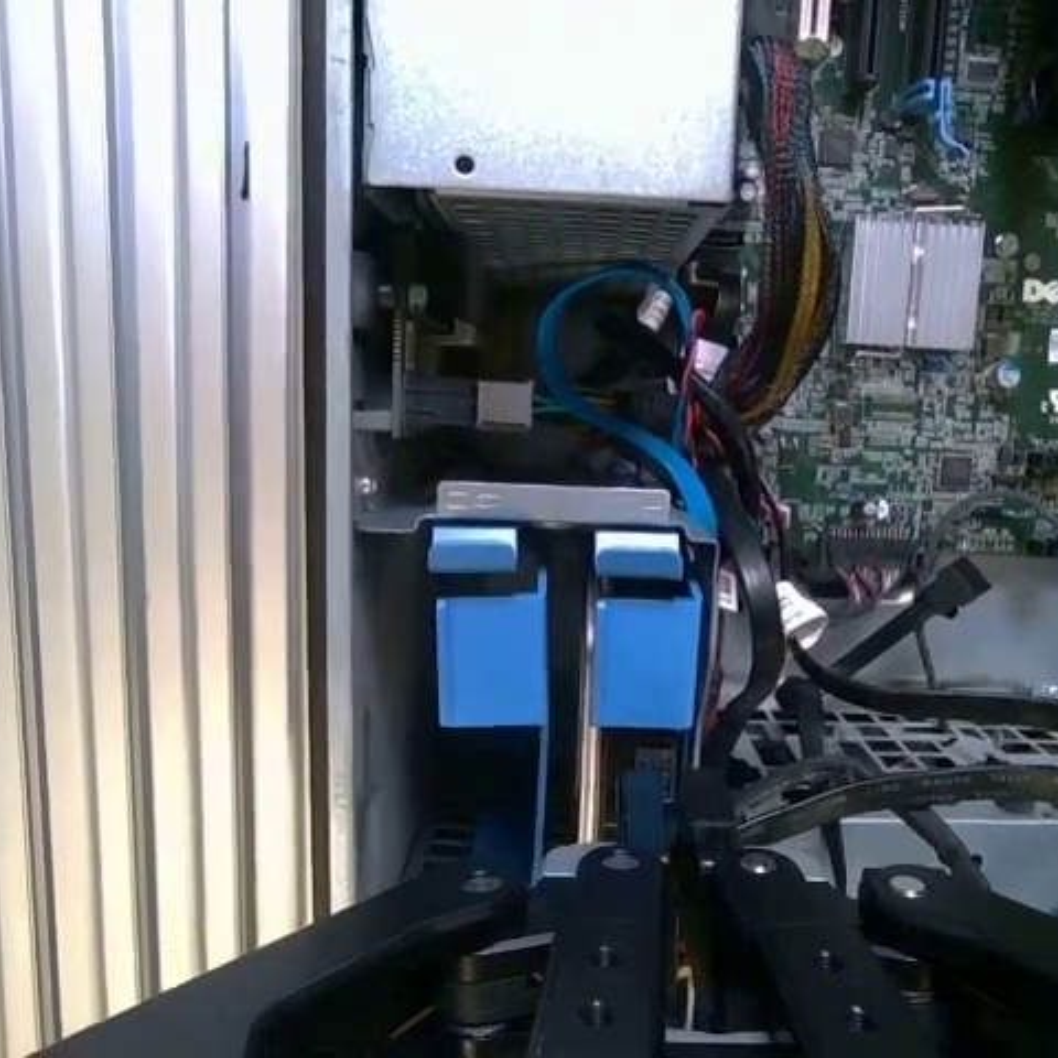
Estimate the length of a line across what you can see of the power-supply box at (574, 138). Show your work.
Actual size: about 6.2 cm
Opposite edges: (364, 138), (737, 138)
Apparent size = 737 - 364 = 373 px
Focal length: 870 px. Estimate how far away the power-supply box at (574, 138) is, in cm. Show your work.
Distance from the camera = focal length * actual size / apparent size = 870 * 6.2 / 373 = 14.5 cm
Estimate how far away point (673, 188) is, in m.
0.15
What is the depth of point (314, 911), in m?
0.34
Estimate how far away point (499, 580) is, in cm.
16.8
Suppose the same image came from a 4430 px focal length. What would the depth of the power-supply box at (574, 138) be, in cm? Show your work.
Distance from the camera = focal length * actual size / apparent size = 4430 * 6.2 / 373 = 73.6 cm
